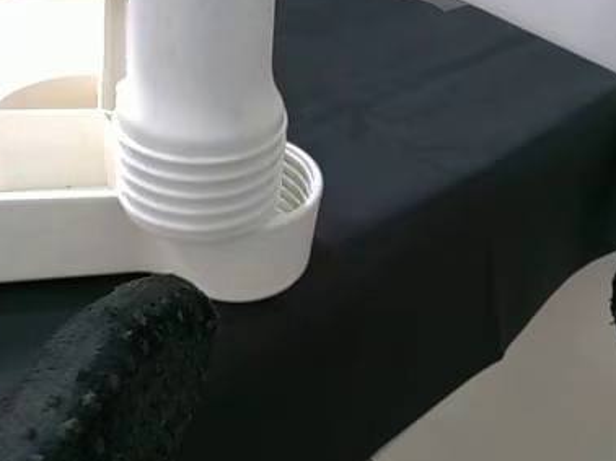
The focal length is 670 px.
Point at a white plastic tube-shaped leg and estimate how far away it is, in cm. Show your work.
Pixel: (199, 119)
Edge pixels: (129, 43), (271, 43)
Span in pixels = 271 − 129 = 142 px
Real span ≈ 4.5 cm
Depth = focal length × real span ÷ span in pixels = 670 × 4.5 ÷ 142 = 21.2 cm
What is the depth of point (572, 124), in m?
0.420
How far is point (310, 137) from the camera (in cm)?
37.4
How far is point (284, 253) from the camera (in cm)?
26.1
